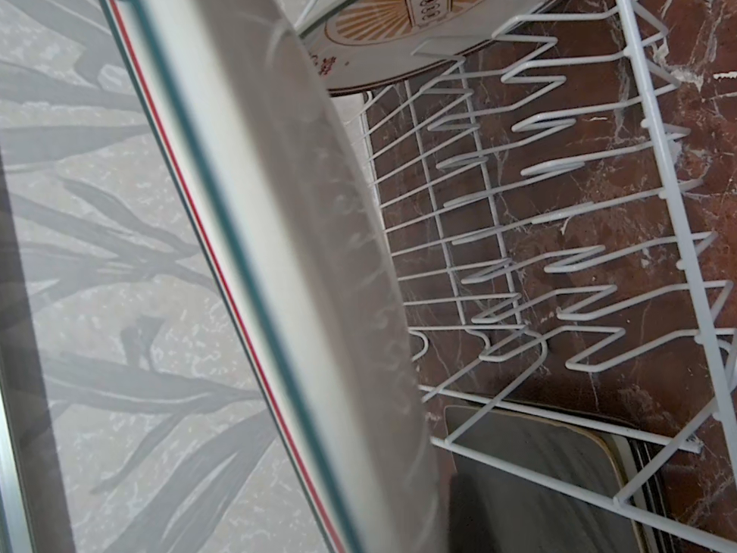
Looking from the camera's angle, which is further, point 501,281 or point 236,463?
point 236,463

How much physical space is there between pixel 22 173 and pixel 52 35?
0.412ft

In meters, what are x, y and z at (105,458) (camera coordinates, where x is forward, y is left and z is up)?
(0.551, 0.244, -0.157)

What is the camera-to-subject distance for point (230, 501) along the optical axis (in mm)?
604

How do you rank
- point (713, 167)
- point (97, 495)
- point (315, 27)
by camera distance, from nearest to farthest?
point (315, 27), point (713, 167), point (97, 495)

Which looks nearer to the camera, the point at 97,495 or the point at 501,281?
the point at 501,281

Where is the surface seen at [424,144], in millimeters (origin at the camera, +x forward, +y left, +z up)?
(499, -59, 126)

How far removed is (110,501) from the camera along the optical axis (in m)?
0.56

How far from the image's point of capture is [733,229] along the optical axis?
0.25m

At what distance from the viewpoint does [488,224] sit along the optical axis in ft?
1.43

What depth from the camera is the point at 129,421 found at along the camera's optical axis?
0.56 metres

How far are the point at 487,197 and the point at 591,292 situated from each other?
12.1 centimetres

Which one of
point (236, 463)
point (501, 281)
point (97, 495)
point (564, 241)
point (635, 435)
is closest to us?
point (635, 435)

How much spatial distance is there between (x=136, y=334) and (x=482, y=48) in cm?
42.3

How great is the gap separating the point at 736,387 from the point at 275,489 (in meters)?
0.49

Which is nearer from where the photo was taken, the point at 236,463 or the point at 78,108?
the point at 78,108

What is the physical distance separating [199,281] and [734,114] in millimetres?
506

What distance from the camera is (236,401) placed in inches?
23.66

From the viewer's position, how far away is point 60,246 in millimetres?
523

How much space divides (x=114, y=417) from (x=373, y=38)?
0.45 meters

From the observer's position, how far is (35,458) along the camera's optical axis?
528 millimetres

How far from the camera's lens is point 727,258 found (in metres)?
0.26

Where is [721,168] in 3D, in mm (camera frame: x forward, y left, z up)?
(252, -194, 55)
